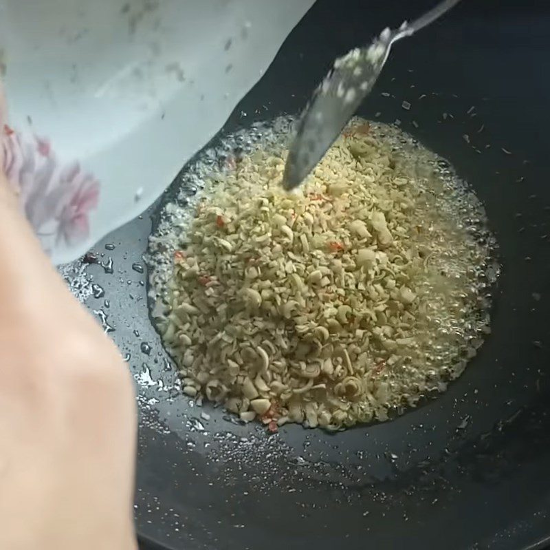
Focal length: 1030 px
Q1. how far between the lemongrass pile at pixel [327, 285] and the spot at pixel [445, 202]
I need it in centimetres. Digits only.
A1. 9

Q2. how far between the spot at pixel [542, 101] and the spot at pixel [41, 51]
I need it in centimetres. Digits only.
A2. 23

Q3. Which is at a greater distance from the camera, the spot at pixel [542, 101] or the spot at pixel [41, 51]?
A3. spot at pixel [542, 101]

